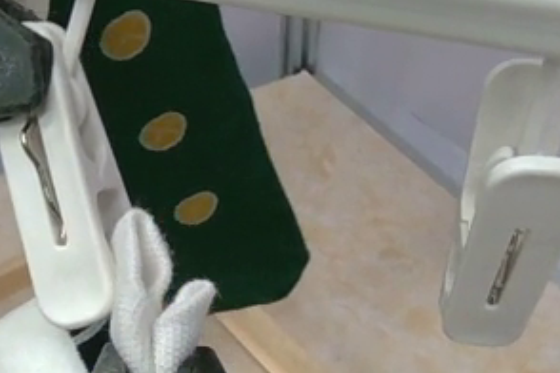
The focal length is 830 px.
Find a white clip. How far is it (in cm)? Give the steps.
Pixel: (67, 191)
Edge pixels: (4, 168), (111, 152)
Span in the image = sqrt((111 - 4)**2 + (168 - 152)**2) = 108 px
Actual span ~ 2.0 cm
Distance from the camera = focal length * actual span / span in the image = 830 * 2.0 / 108 = 15.4 cm
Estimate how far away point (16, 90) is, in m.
0.141
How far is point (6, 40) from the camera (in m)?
0.141
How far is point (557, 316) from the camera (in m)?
0.612
